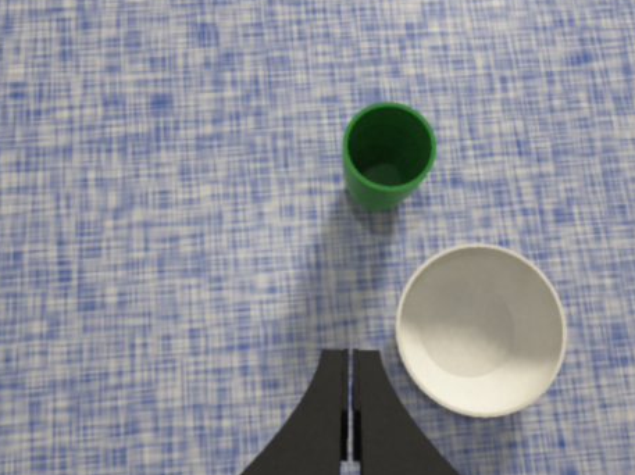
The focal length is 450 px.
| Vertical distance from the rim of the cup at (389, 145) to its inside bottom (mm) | 61 |
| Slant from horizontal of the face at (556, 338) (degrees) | 79 |
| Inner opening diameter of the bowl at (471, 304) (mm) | 98 |
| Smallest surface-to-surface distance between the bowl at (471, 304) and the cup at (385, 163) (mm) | 39 |
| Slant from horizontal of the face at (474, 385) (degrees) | 35 |
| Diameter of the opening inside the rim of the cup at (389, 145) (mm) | 48 |
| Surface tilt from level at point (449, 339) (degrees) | 0 |
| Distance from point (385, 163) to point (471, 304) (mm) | 113 |
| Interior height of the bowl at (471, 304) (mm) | 28 |
